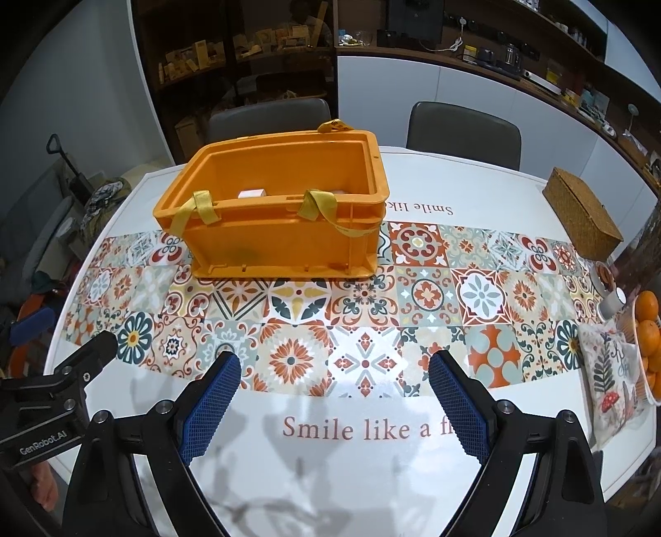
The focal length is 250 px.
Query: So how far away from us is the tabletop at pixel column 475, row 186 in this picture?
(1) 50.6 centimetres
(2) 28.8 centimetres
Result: 1
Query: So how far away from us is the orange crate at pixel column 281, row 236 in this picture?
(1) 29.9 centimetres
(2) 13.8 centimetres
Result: 1
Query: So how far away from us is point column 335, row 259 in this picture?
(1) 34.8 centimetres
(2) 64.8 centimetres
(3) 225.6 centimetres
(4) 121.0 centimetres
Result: 1
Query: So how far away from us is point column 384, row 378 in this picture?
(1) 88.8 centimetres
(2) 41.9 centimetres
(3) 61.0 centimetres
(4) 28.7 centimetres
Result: 4
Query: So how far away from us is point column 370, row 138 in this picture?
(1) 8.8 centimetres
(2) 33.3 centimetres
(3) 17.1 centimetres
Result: 2
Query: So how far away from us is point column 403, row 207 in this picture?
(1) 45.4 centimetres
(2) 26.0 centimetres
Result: 1
